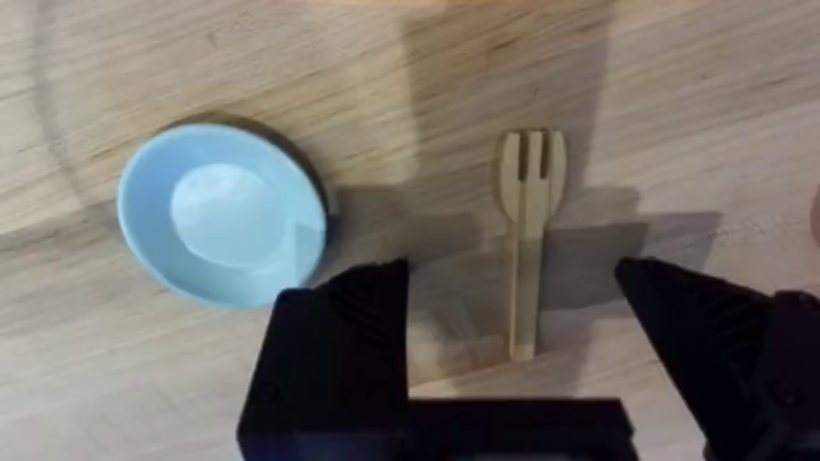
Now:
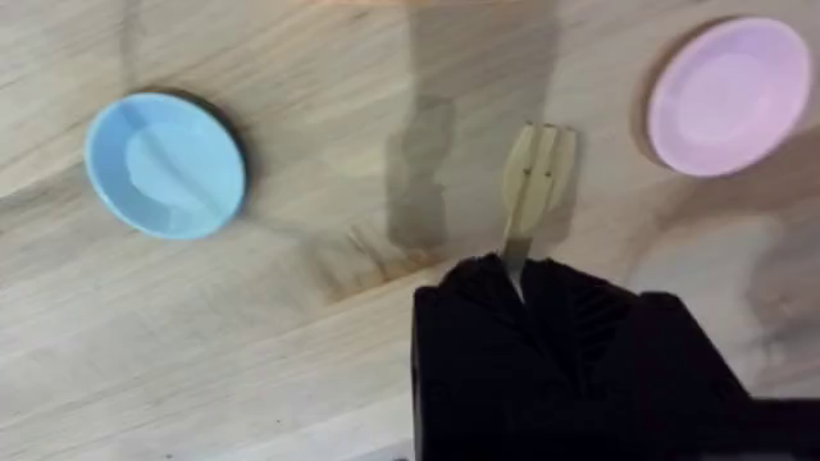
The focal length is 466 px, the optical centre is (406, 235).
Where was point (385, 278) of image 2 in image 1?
[474, 364]
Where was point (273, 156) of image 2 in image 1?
[361, 213]
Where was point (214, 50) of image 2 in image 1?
[307, 73]
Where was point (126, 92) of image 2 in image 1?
[179, 118]
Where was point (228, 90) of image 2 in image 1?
[317, 126]
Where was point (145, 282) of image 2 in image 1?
[173, 349]
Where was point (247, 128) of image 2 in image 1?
[335, 176]
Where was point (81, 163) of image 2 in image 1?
[109, 202]
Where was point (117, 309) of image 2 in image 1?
[133, 377]
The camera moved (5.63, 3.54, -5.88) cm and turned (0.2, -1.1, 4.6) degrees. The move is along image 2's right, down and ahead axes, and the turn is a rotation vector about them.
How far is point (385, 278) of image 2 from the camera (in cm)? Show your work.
Same point in image 1: (474, 364)
Lens distortion: small
Corrected for the turn = (474, 364) rotated by (-0.2, 1.1, -4.6) degrees = (493, 360)
Disparity in x = 493 - 385 = 108 px
Pixels from centre = 493 - 406 = 87 px
Depth = (focal length × move right - pixels from centre × move ahead) / disparity = (466 × 5.63 - 87 × (-5.88)) / 108 = (2623.58 - (-511.56)) / 108 = 3135.14 / 108 = 29.0 cm
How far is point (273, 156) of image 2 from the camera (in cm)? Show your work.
Same point in image 1: (361, 213)
Lens distortion: small
Corrected for the turn = (361, 213) rotated by (-0.2, 1.1, -4.6) degrees = (368, 218)
Disparity in x = 368 - 273 = 95 px
Pixels from centre = 368 - 406 = -38 px
Depth = (focal length × move right - pixels from centre × move ahead) / disparity = (466 × 5.63 - (-38) × (-5.88)) / 95 = (2623.58 - 223.44) / 95 = 2400.14 / 95 = 25.3 cm
